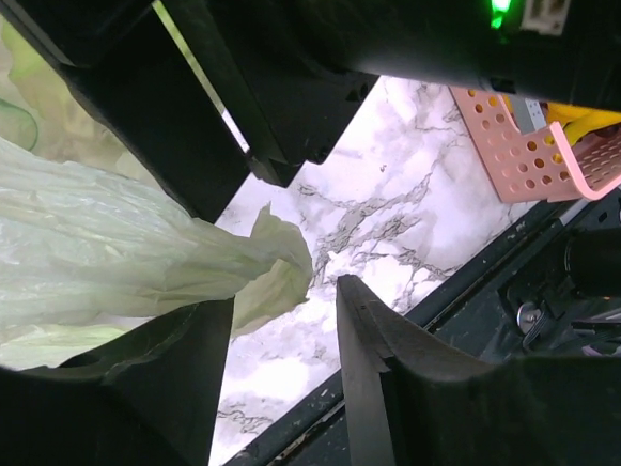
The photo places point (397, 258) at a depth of 33 centimeters.
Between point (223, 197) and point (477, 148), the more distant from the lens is point (477, 148).
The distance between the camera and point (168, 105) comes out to 9 centimeters.
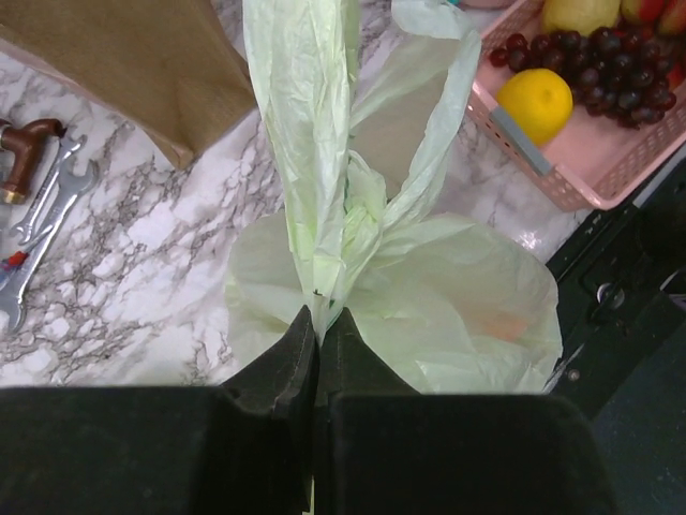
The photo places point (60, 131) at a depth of 49 centimeters.
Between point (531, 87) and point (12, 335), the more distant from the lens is point (12, 335).
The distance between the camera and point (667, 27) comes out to 42 centimeters.
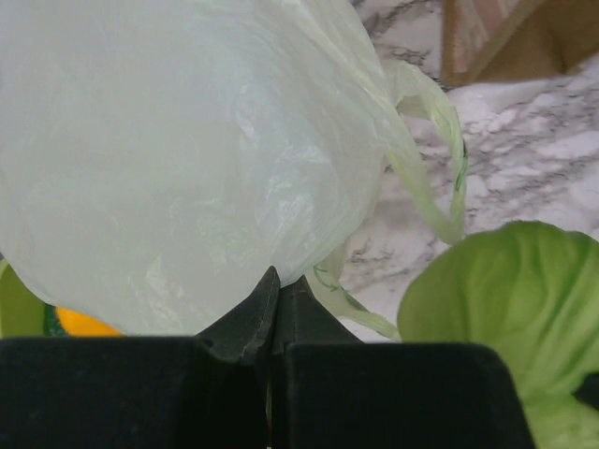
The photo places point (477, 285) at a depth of 14 centimeters.
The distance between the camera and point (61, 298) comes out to 20 centimeters.
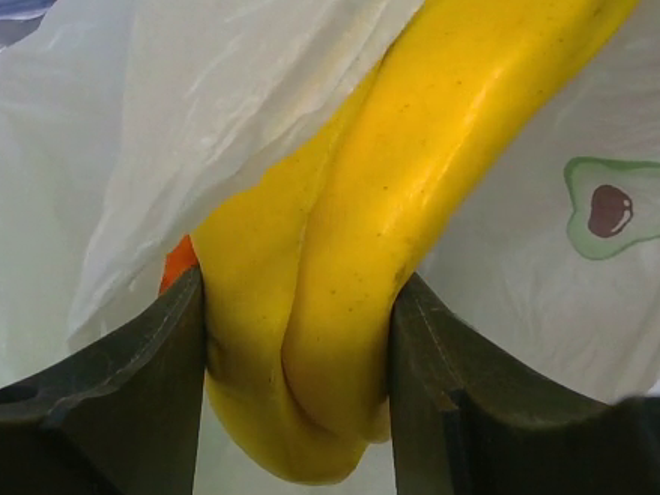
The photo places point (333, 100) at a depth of 12 centimeters.
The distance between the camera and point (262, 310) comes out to 13 centimeters.
